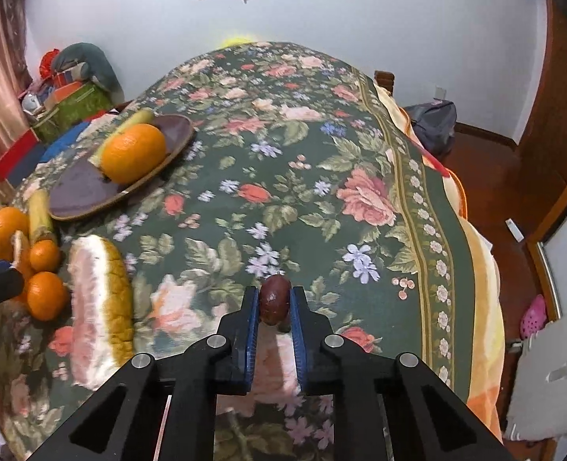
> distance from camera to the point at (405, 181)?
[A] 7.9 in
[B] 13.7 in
[A]
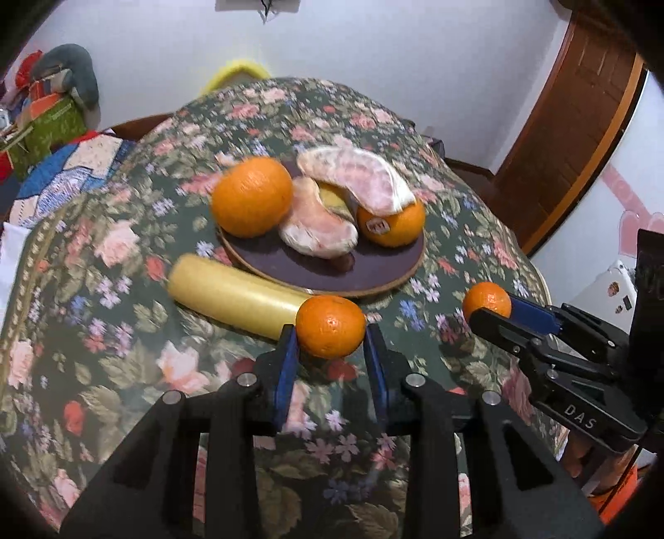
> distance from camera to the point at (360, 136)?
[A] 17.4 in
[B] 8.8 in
[A]
